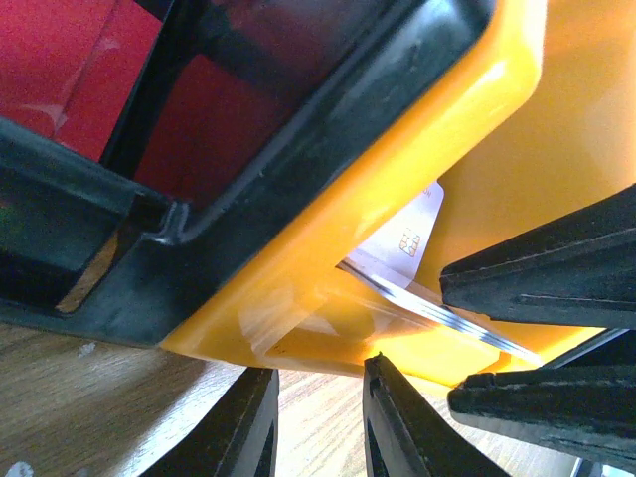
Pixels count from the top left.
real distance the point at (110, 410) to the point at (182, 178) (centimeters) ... 6.2
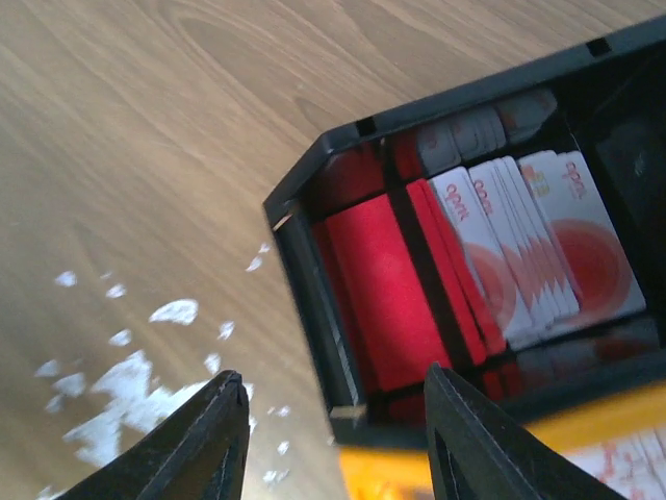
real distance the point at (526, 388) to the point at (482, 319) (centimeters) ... 5.8
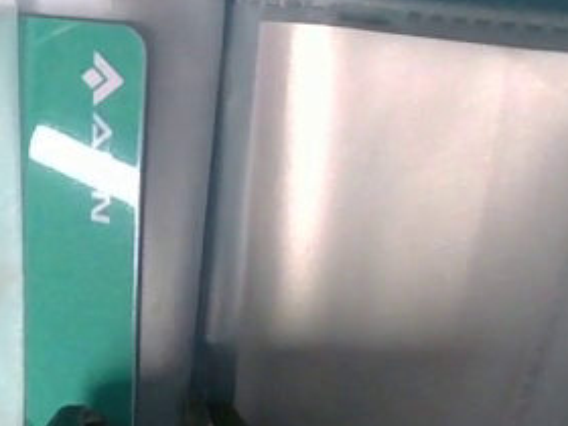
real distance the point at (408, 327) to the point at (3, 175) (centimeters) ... 4.8
